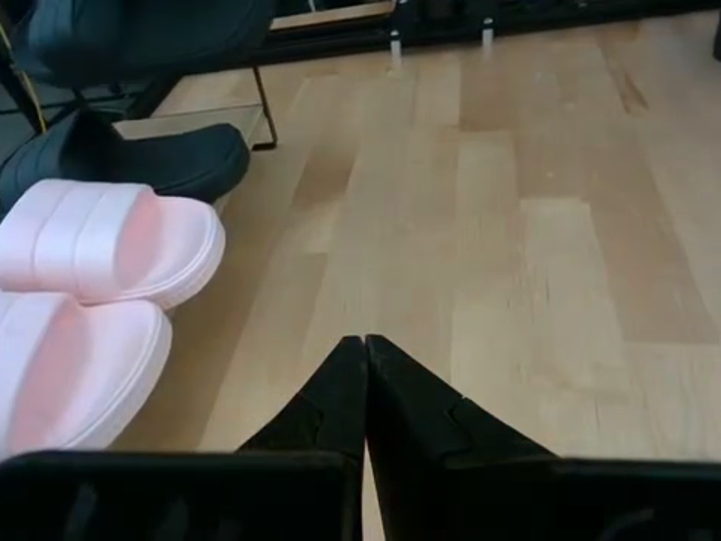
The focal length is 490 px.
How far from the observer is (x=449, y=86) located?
1.746 ft

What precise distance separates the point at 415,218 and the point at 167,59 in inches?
8.24

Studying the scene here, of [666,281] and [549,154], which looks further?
[549,154]

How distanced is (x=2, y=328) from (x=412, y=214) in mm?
286

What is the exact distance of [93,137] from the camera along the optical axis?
1.284ft

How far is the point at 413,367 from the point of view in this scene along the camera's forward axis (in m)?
0.09

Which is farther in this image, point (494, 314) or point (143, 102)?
point (143, 102)

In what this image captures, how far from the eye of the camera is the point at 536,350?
29.1 cm

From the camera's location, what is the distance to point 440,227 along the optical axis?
0.38 metres

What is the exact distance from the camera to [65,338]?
233 mm

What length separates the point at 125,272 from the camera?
265mm

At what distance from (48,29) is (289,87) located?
14.07 inches

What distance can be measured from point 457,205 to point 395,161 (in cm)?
8.6

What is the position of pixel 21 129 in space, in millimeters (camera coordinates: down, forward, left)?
(-917, 2979, 2207)

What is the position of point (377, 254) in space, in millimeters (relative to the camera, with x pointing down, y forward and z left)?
(-12, 368, -12)

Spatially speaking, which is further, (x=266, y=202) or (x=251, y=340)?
(x=266, y=202)

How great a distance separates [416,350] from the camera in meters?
0.30

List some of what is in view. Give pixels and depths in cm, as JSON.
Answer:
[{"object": "pink slides", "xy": [60, 301], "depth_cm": 24.5}]
